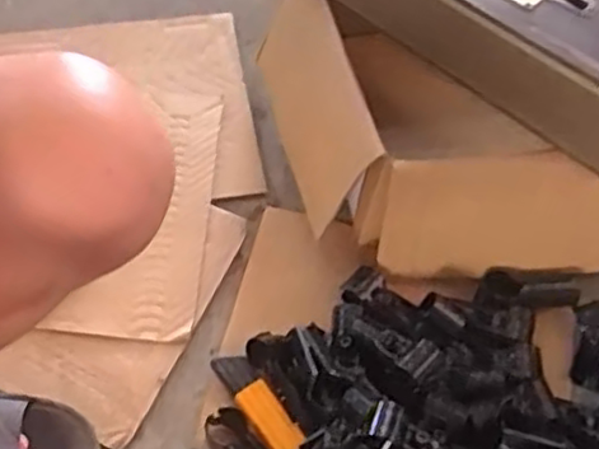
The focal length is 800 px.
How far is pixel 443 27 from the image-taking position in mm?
713

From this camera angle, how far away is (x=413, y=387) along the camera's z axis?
26.49 inches

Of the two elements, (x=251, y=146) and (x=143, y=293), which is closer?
(x=143, y=293)

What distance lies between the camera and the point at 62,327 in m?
0.726

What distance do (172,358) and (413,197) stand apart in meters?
0.254

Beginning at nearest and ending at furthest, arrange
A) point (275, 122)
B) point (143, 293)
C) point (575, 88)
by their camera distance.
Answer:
point (575, 88)
point (143, 293)
point (275, 122)

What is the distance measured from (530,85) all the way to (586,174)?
9.6 cm

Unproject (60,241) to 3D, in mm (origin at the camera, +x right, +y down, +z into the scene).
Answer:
(-115, 8, 373)

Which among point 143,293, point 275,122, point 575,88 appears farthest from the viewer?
point 275,122

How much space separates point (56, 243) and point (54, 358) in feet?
1.203

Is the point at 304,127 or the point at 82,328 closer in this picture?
the point at 82,328

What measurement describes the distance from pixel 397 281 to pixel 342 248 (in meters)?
0.063

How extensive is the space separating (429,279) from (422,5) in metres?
0.251

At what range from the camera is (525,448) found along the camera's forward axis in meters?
0.649

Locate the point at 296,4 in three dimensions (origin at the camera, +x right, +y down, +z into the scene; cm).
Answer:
(-0.4, -22.8, 83.3)

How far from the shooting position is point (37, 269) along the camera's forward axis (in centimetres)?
38.2

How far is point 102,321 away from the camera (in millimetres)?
730

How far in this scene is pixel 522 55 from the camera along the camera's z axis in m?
0.682

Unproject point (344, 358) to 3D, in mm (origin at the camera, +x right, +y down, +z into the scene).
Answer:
(36, 116, 718)

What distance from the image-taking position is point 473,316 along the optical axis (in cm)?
74.9

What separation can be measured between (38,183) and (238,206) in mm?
474

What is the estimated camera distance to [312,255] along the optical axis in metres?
0.793

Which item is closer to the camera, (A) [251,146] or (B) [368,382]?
(B) [368,382]
